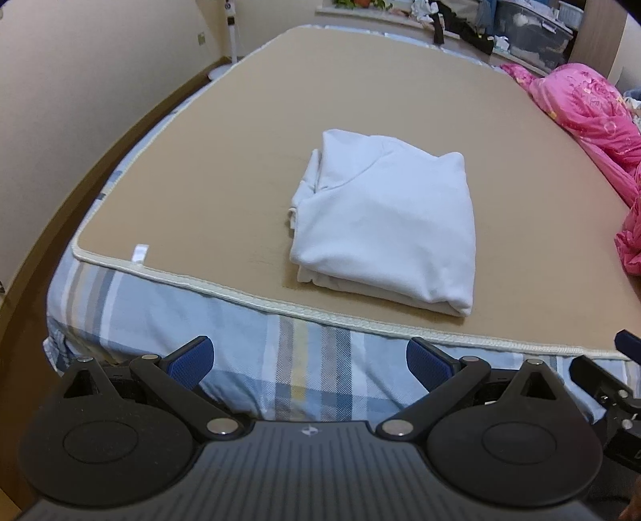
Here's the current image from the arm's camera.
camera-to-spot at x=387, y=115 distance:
24 inches
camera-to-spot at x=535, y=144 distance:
26 inches
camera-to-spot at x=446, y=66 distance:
37 inches
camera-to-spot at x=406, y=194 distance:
15 inches
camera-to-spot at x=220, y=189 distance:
18 inches
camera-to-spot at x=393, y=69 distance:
32 inches
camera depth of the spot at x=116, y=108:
46 inches
